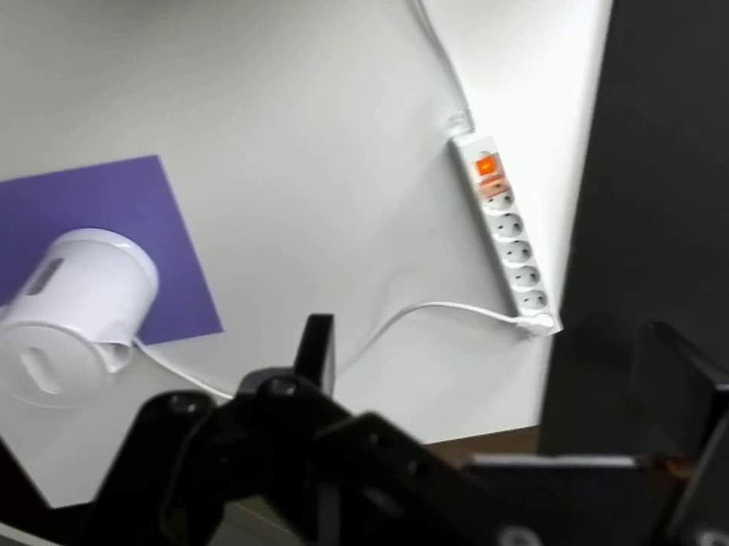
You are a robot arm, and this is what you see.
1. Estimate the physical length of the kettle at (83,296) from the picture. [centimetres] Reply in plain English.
In real life, the kettle at (83,296) is about 21.6 centimetres long.
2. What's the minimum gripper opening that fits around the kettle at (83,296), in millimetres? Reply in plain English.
The kettle at (83,296) has a width of 129 millimetres.
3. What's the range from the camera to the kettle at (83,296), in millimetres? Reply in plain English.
The camera sees the kettle at (83,296) at a depth of 580 millimetres.
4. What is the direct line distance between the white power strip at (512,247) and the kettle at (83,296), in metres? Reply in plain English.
The direct distance between the white power strip at (512,247) and the kettle at (83,296) works out to 0.510 metres.
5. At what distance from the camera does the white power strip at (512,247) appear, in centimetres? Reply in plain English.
Along the camera's viewing axis, the white power strip at (512,247) is 73.5 centimetres out.
